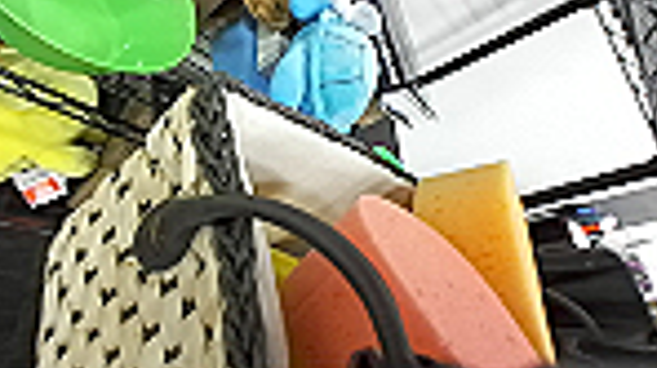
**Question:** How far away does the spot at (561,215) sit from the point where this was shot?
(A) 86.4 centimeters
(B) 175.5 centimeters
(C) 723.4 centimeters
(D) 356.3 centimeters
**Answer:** B

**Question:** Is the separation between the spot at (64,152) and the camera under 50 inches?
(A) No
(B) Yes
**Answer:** B

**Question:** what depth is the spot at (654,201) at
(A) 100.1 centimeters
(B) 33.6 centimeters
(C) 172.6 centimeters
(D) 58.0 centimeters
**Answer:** C

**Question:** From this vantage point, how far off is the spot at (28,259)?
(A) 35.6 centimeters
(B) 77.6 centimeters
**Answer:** B

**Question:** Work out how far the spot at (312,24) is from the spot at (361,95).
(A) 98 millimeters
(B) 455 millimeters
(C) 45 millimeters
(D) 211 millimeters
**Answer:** A

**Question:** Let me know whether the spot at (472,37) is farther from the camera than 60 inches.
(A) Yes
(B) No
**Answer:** B

